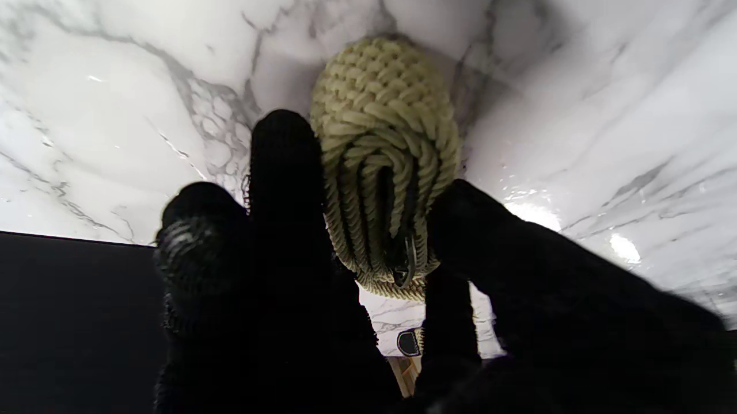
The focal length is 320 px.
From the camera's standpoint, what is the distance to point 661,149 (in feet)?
0.425

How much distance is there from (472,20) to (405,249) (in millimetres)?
71

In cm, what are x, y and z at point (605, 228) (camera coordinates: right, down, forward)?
(14.9, 1.1, 19.1)

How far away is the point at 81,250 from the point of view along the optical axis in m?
0.164

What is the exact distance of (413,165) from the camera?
87mm

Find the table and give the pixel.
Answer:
[116, 98]

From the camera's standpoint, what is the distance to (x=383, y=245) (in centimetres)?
11.2

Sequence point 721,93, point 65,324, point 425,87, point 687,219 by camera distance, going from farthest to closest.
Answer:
point 687,219 > point 65,324 > point 721,93 > point 425,87

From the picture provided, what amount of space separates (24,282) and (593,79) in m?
0.254

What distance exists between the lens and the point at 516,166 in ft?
0.439

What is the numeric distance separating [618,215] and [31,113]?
26.5cm

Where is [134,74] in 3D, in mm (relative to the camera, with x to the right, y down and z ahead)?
(-64, -39, 89)

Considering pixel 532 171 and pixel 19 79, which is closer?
pixel 19 79

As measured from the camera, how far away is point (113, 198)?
0.137 m

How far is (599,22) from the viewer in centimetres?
8.3

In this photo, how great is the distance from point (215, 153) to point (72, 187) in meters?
0.068

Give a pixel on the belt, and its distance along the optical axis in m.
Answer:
(385, 155), 0.086 m

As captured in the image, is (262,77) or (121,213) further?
(121,213)

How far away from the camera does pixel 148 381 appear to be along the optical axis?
0.146 m
